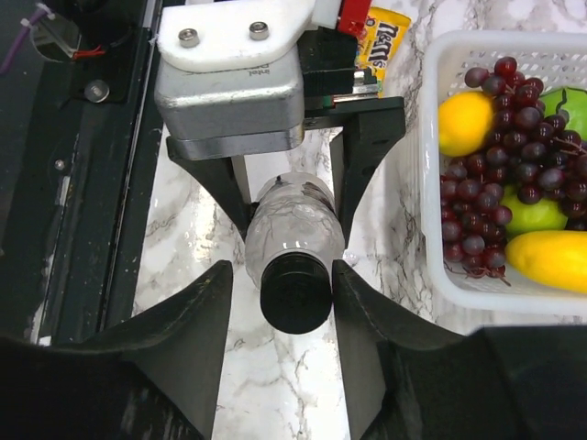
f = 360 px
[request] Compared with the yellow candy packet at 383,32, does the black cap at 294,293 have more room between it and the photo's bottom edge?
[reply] no
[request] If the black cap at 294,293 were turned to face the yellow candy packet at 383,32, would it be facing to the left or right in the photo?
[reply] right
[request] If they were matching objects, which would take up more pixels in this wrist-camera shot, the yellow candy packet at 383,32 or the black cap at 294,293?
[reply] the black cap
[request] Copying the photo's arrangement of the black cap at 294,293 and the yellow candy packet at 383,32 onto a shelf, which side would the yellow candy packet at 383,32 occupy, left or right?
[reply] right
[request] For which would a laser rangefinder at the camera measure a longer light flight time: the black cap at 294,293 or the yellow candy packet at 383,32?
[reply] the yellow candy packet
